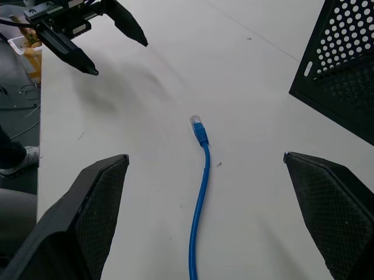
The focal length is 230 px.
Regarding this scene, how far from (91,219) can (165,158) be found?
158mm

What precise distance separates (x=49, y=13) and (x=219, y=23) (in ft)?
0.968

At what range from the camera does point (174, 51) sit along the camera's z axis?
0.362 meters

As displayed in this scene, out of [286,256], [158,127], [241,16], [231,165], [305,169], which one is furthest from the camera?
[241,16]

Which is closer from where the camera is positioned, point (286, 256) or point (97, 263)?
point (97, 263)

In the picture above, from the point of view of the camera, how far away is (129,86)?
30.3 centimetres

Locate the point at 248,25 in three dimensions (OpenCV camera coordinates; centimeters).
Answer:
(11.7, -21.1, 42.0)

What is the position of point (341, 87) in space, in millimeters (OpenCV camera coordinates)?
(164, -55, 238)

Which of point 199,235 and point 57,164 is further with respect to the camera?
point 57,164

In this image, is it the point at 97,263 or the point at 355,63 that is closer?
the point at 97,263

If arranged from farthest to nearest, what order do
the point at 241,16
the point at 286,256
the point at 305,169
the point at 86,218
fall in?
the point at 241,16
the point at 286,256
the point at 305,169
the point at 86,218

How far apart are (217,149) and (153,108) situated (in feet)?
0.309

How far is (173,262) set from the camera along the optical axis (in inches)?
6.26

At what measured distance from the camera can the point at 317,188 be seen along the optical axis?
80 mm

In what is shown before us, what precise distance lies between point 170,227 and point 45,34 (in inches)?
9.51

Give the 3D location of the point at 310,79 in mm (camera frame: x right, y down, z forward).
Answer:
(144, -70, 262)

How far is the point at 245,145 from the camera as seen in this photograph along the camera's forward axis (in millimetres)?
232

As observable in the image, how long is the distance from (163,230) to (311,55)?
0.770 feet

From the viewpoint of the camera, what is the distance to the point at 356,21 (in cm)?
20.3

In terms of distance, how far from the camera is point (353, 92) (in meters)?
0.232

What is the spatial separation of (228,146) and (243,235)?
0.292 feet

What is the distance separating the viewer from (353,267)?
6.3 centimetres

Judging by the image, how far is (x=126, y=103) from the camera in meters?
0.281
